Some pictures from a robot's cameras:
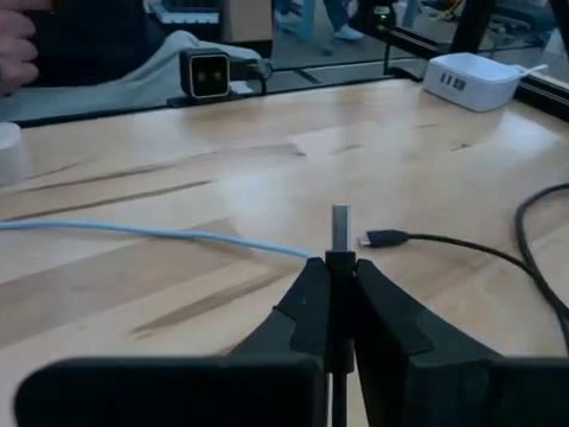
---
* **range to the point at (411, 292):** 239 millimetres
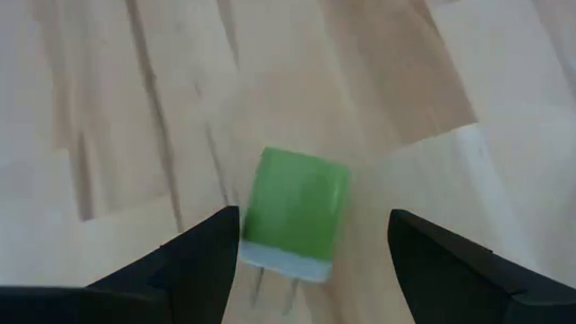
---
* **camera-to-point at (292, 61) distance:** 147 millimetres
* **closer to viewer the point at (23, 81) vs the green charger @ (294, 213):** the green charger @ (294, 213)
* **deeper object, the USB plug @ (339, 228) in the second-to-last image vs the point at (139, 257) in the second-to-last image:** the point at (139, 257) in the second-to-last image
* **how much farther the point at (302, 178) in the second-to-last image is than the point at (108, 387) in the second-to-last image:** 293 millimetres
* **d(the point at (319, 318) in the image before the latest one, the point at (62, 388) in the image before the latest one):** 44 millimetres
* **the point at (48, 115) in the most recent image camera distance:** 156 millimetres
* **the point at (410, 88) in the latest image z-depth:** 138 millimetres
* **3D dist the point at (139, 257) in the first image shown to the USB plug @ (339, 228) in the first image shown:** 171 millimetres
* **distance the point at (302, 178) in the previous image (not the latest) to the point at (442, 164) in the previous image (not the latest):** 147 millimetres
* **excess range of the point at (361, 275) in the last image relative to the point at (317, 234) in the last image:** 27 millimetres
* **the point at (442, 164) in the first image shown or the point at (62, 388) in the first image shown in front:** the point at (62, 388) in the first image shown
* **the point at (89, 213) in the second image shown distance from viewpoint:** 145 millimetres
